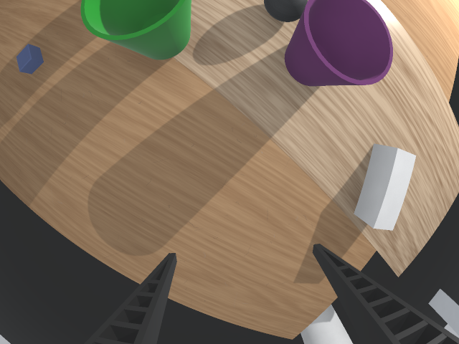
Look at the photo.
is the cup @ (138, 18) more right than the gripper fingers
No.
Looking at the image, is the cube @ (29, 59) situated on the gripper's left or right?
left
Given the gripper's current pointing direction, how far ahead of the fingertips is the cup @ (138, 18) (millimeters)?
Around 74mm to go.
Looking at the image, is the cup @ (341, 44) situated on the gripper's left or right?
For the cup @ (341, 44), it's right.
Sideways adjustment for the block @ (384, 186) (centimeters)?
Roughly 14.2cm right.
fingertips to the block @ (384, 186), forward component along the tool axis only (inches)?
The block @ (384, 186): 2.2in.
